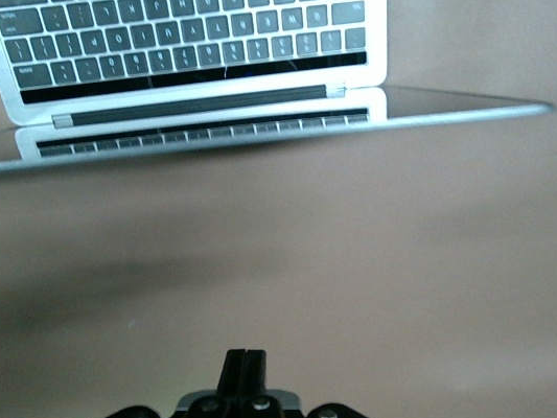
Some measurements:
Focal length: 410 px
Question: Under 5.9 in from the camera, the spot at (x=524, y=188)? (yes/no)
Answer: no

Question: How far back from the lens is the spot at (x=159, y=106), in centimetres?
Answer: 32.2 cm

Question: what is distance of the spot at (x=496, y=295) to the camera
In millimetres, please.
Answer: 409 mm

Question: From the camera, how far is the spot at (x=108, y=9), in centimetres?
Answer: 29.6 cm

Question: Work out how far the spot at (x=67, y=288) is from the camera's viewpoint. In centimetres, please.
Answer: 37.6 cm

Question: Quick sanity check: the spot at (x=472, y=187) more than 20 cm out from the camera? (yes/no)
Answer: yes

